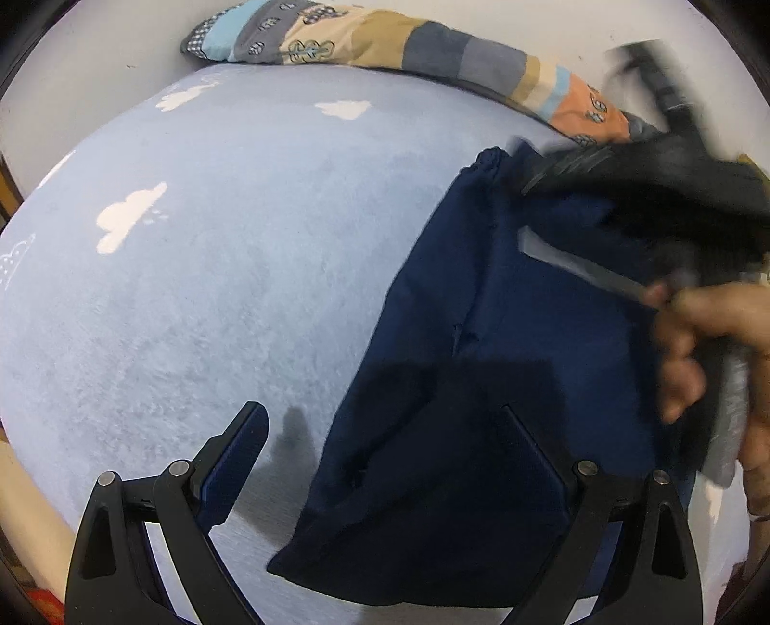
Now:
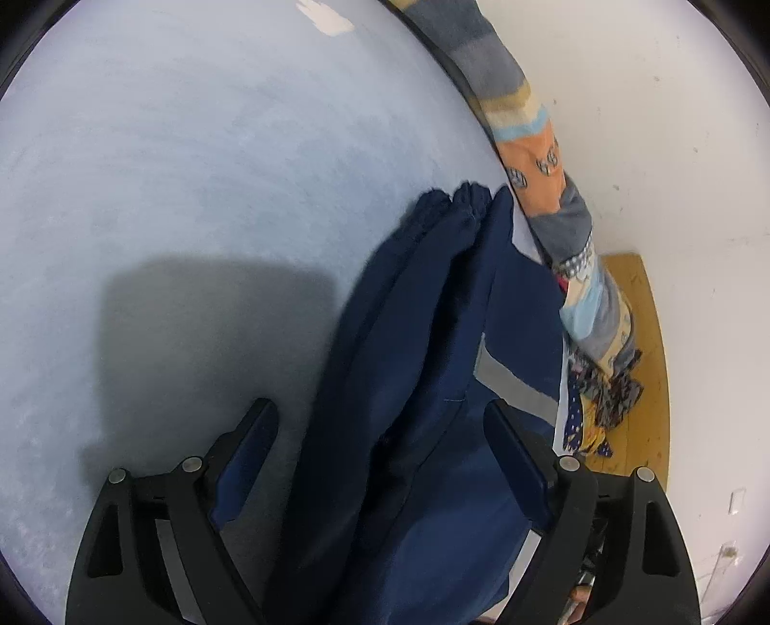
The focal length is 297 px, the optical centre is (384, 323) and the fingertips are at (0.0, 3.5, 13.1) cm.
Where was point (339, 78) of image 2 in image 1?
[374, 141]
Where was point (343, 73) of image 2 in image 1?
[376, 137]
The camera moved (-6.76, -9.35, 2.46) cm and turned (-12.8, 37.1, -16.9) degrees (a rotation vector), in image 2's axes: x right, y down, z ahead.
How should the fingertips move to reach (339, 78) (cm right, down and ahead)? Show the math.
Same point in image 1: (374, 141)
Lens distortion: too large to triangulate
Depth ≈ 16.9 cm
Right of the camera ≈ -3.5 cm
Down from the camera ≈ -18.9 cm
Offset = (right, down, depth) - fingertips = (-3.5, -18.9, 16.9) - (0.0, 3.5, 13.1) = (-3.5, -22.4, 3.8) cm
Between the fingers? no
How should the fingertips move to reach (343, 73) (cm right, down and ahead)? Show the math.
Same point in image 1: (376, 137)
Lens distortion: too large to triangulate
Depth ≈ 17.4 cm
Right of the camera ≈ -3.3 cm
Down from the camera ≈ -20.1 cm
Offset = (right, down, depth) - fingertips = (-3.3, -20.1, 17.4) - (0.0, 3.5, 13.1) = (-3.3, -23.6, 4.3) cm
Between the fingers? no
